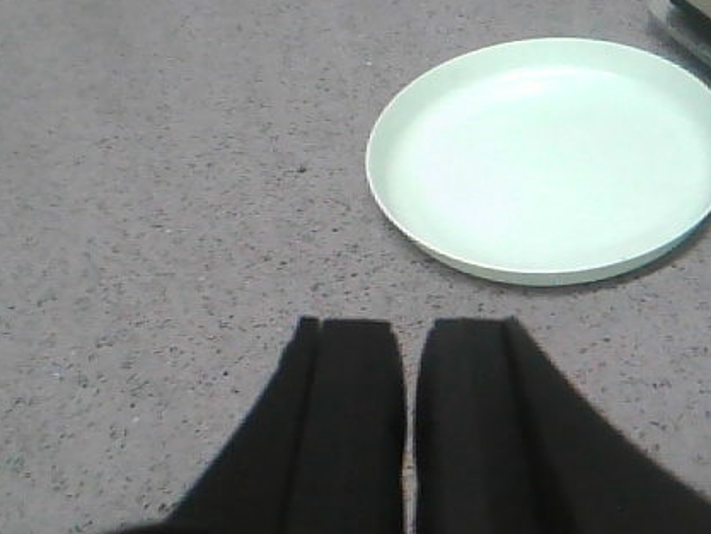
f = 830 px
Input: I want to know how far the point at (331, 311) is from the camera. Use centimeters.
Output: 39.3 cm
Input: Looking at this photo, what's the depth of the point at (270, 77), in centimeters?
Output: 54.4 cm
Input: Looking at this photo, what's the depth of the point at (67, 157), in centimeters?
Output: 52.1 cm
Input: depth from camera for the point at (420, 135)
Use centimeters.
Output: 46.2 cm
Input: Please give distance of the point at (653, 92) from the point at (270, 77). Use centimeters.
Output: 24.3 cm
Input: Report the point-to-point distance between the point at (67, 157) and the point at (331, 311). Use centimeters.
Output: 22.5 cm
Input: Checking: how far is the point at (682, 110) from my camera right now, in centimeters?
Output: 43.0 cm
